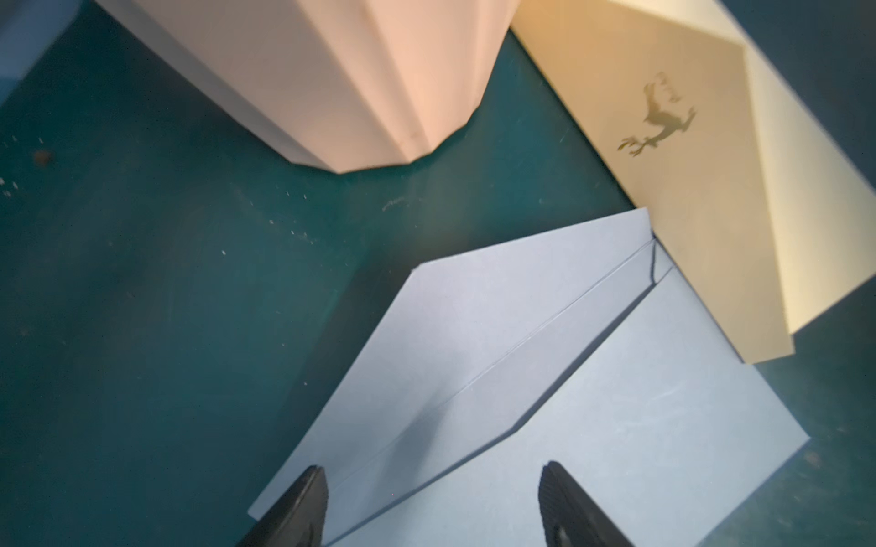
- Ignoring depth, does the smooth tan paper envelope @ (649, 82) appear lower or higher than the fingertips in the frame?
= higher
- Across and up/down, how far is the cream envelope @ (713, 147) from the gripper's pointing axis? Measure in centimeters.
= 11.6 right; 8.2 up
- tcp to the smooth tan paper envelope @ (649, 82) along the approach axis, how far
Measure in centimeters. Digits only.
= 9.9
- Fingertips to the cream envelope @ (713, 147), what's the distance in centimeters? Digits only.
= 16.1
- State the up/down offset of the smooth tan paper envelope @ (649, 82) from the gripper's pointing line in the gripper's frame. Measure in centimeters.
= 10.5 up
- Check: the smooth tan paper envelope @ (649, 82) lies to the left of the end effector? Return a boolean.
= false
